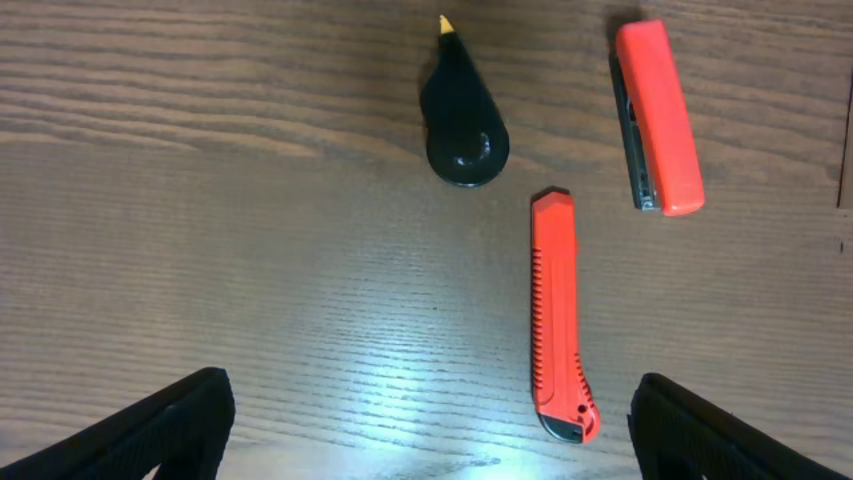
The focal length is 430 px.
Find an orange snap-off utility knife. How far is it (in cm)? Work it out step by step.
Pixel: (567, 408)
Endpoints: (541, 197), (571, 442)
Size in the image = √((571 − 541)² + (442 − 197)²) = 247 px
Physical size ≈ 14.6 cm
Depth = focal length × physical size / size in the image = 430 × 14.6 / 247 = 25.4 cm
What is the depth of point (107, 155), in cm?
26.5
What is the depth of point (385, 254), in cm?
26.5
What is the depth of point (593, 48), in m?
0.25
